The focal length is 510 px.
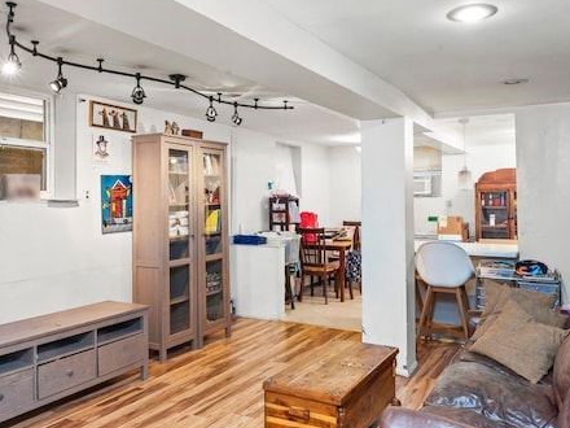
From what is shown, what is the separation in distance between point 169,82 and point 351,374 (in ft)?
7.90

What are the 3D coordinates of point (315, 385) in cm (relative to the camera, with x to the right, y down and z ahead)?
(15, 88, 266)

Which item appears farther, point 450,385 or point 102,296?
point 102,296

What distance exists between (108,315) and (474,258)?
3539 mm

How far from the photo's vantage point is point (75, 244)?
4.17 m

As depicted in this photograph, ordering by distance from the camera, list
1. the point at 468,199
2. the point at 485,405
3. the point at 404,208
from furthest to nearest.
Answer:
1. the point at 468,199
2. the point at 404,208
3. the point at 485,405

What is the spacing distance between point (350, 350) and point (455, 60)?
1935 millimetres

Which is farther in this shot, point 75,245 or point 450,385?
point 75,245

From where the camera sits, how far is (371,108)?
12.1 ft

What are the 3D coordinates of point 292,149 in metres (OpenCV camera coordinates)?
(0.11, -1.02, 8.08)

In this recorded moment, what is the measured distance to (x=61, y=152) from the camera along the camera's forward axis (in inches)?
164

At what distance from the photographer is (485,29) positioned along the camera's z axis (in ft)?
8.57

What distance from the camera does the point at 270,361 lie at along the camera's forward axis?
14.8 ft

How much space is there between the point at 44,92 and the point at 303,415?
3.16m

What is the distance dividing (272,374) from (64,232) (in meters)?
2.03

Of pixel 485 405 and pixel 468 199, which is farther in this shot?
pixel 468 199

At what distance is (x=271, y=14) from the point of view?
7.40 feet

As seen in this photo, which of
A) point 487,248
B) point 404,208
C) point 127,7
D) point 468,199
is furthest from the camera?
point 468,199

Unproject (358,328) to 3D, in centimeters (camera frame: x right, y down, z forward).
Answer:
(78, 123, 555)

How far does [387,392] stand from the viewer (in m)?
3.26

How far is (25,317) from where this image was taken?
12.3 feet

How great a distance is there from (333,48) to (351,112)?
102 cm

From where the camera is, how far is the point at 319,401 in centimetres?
257
